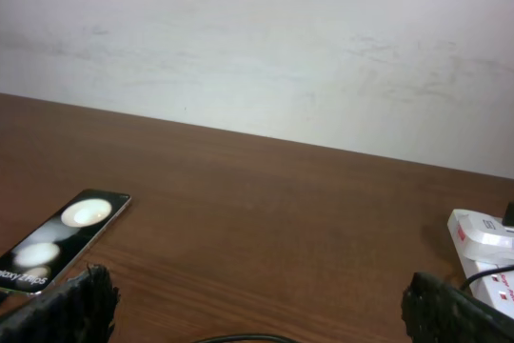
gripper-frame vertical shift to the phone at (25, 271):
14.4 centimeters down
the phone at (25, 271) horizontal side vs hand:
Left
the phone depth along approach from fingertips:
15.9 centimeters
